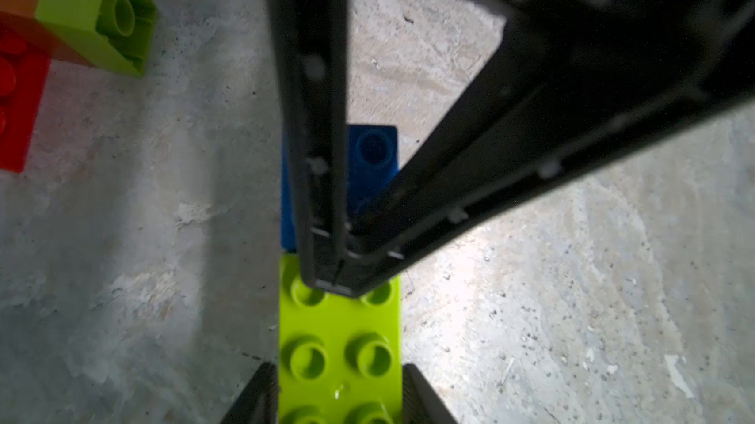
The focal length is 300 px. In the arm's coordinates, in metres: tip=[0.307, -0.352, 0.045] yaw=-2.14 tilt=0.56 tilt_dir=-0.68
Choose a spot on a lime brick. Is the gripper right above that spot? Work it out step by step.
Lime brick: at (341, 388)
Where the gripper would land: (338, 371)
Offset right in the picture ~ 0.000 m
Offset up in the picture ~ 0.004 m
Picture right, in the arm's axes = (cos(yaw), sin(yaw)) = (cos(-2.14), sin(-2.14)) = (-0.539, -0.842)
Picture up, in the arm's axes = (-sin(yaw), cos(yaw)) = (0.842, -0.539)
Move = offset right * picture right + offset up * picture up = 0.000 * (-0.539, -0.842) + 0.004 * (0.842, -0.539) = (0.003, -0.002) m
New position = tip + move = (0.307, -0.352) + (0.003, -0.002) = (0.310, -0.354) m
Length of the move = sqrt(0.003**2 + (-0.002)**2) = 0.004 m
Lined up (within 0.02 m)? 0.004 < 0.02, so yes
